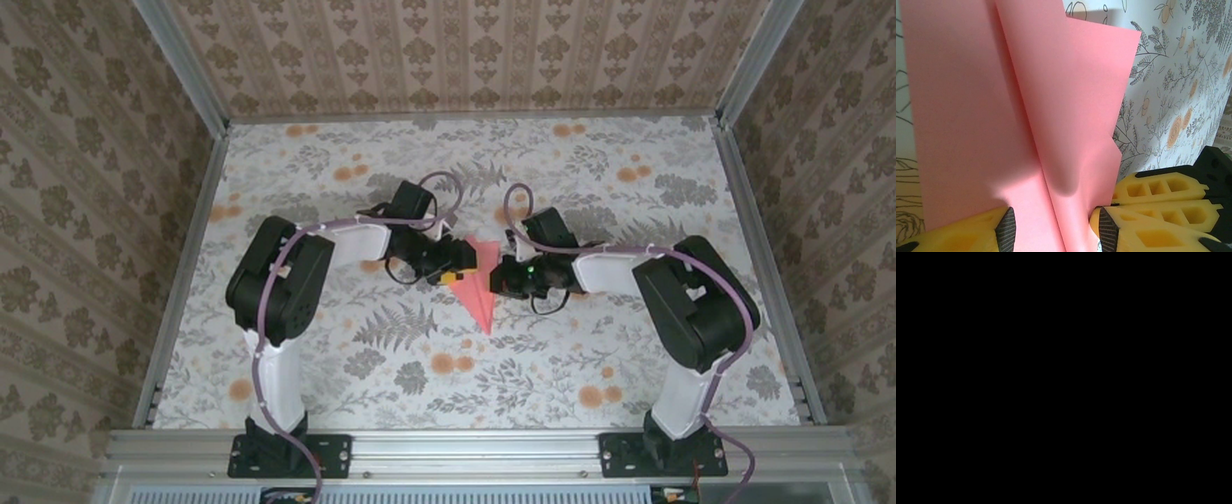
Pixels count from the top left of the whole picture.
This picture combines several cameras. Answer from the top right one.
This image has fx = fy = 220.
[request] How far does the paper @ (984, 113) lie from the point of view of this shot in cm? Just the number.
[reply] 7.2
[request] camera view, up or down, to get the fingers pointed at the paper @ (984, 113)
[reply] up
[request] left or right for the paper @ (984, 113)
[reply] left
